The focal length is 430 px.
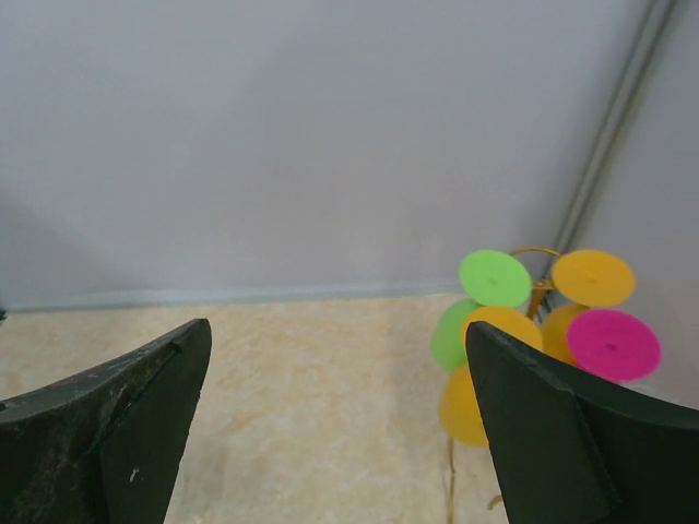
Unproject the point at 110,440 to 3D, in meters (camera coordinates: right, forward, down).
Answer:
(-0.047, 0.084, 0.035)

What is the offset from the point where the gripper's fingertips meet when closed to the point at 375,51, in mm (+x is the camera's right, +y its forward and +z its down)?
(38, 410, -301)

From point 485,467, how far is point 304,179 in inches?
20.91

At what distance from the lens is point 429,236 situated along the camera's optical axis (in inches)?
31.39

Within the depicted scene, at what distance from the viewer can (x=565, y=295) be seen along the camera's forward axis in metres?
0.429

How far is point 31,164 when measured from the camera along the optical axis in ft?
2.254

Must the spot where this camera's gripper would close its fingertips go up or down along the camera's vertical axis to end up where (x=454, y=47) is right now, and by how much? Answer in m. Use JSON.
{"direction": "up", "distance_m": 0.304}

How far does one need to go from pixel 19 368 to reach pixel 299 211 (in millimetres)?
633

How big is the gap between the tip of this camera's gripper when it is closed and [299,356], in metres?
0.669

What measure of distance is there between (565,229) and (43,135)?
2.859 ft

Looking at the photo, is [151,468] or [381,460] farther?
[381,460]

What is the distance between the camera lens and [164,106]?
2.018 ft

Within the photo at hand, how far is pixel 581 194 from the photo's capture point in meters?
0.696

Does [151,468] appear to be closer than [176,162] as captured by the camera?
Yes

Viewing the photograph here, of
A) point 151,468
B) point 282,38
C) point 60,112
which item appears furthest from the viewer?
point 60,112

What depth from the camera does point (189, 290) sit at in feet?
2.980

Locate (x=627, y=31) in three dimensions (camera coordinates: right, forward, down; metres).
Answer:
(0.352, 0.535, -0.297)

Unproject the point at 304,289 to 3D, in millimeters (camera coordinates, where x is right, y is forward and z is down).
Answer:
(-94, 895, 51)

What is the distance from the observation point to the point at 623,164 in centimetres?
61.8

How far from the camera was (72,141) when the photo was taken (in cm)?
65.7

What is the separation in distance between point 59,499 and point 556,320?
47.9 cm

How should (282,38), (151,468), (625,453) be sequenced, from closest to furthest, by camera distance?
1. (625,453)
2. (151,468)
3. (282,38)

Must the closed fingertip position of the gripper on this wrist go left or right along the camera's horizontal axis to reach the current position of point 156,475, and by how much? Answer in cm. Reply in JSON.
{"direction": "left", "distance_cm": 4.4}

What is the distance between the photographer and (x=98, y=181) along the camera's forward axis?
2.334 ft

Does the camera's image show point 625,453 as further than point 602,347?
No

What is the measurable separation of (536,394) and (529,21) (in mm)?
579

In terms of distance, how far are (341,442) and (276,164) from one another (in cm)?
45.8
